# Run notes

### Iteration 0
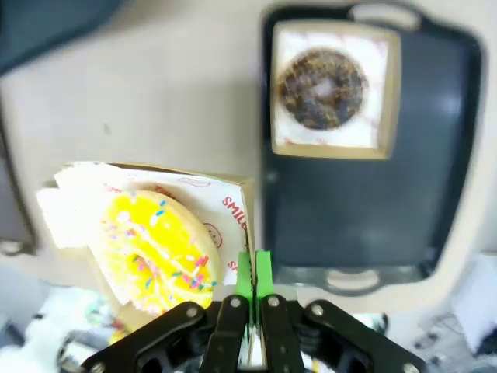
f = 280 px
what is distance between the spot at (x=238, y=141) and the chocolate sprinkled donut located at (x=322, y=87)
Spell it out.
Thirteen centimetres.
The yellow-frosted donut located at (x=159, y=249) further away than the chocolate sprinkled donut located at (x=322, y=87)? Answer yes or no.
No.
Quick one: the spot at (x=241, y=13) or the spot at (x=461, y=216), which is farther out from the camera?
The spot at (x=461, y=216).

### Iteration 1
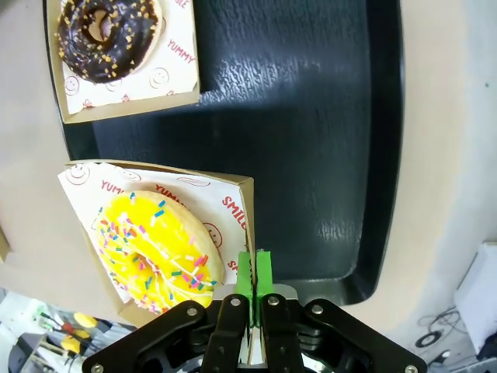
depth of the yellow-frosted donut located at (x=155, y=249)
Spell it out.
Fifteen centimetres.
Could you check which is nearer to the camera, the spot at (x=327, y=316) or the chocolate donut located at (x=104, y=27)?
The spot at (x=327, y=316).
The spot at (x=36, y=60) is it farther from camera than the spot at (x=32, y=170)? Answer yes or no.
No.
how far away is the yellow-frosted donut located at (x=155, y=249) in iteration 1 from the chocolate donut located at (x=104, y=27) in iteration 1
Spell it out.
Seventeen centimetres.

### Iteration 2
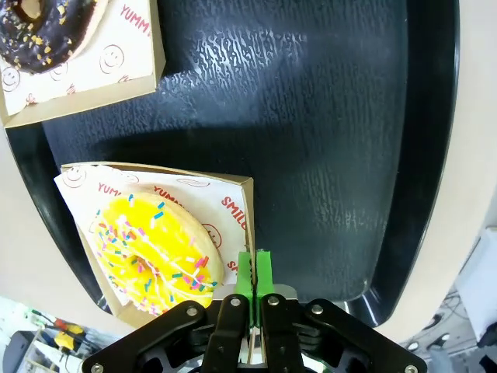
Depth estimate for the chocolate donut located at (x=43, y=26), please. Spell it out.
Ten centimetres.
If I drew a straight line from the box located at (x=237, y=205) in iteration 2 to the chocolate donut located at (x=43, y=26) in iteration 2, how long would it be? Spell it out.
Fifteen centimetres.
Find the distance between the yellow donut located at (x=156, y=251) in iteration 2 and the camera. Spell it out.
Fifteen centimetres.
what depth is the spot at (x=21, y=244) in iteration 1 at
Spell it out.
Thirty-five centimetres.
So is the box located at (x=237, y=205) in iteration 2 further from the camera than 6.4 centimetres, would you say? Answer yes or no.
Yes.
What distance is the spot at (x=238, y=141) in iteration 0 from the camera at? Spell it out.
Thirty-five centimetres.
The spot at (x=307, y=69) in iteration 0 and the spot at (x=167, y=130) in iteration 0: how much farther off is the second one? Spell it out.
Nine centimetres.
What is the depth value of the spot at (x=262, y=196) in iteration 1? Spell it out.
Twenty-five centimetres.
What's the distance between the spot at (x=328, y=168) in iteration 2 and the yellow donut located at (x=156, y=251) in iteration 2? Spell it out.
Eleven centimetres.
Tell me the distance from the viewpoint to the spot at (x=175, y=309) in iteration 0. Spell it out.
Ten centimetres.
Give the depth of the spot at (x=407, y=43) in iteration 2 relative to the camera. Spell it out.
Twelve centimetres.
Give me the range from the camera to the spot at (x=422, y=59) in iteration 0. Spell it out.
Twenty-seven centimetres.
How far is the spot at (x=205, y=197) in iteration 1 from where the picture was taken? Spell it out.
Fifteen centimetres.
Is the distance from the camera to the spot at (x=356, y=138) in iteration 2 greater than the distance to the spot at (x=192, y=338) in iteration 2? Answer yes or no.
Yes.
